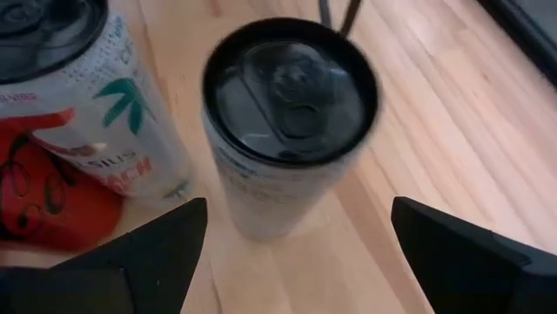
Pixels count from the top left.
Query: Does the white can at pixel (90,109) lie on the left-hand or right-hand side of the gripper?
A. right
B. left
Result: B
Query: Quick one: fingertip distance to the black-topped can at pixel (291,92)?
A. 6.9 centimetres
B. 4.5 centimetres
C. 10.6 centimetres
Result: B
